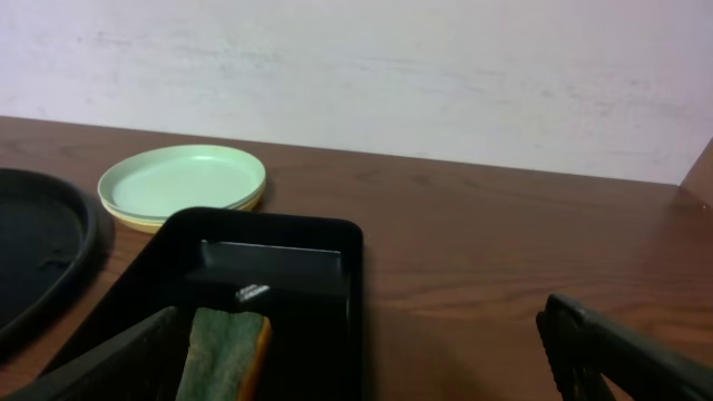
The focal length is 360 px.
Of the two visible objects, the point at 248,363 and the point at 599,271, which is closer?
the point at 248,363

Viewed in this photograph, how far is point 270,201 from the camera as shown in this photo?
0.46 meters

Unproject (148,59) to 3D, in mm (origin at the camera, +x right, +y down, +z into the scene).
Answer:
(-324, -221, 567)

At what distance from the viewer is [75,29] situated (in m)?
0.55

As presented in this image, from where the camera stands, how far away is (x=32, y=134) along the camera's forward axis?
564 mm

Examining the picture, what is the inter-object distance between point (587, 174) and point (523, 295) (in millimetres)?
396

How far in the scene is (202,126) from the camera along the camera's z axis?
0.62 metres

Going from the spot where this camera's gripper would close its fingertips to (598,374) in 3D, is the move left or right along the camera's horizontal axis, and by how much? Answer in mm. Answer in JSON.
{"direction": "right", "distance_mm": 47}

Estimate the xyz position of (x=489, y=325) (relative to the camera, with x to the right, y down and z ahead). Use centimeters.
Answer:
(12.0, 11.2, 31.8)

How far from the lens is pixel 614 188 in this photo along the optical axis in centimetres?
60.2

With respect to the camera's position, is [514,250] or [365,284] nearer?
[365,284]

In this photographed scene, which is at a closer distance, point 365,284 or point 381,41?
point 365,284

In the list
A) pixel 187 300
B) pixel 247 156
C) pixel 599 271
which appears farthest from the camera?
pixel 247 156

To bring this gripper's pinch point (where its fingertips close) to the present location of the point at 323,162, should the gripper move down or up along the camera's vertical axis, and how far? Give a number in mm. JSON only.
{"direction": "up", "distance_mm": 93}

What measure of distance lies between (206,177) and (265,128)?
0.17 metres

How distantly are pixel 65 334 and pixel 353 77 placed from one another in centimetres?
47.0

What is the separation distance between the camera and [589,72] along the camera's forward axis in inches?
21.57

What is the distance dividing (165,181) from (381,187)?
28.5cm

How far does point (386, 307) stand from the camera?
32.3cm

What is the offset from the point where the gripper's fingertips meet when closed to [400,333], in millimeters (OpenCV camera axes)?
(40, 77, 206)

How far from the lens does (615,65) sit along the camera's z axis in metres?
0.54

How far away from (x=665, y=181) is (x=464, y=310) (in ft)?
1.84

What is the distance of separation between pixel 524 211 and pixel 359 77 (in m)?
0.32

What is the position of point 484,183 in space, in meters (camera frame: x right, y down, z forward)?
(0.206, -0.025, 0.570)

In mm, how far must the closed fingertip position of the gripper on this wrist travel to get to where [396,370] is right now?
202

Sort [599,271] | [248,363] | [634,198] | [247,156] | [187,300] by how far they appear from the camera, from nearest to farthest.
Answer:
1. [248,363]
2. [187,300]
3. [599,271]
4. [247,156]
5. [634,198]

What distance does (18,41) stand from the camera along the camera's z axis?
562 mm
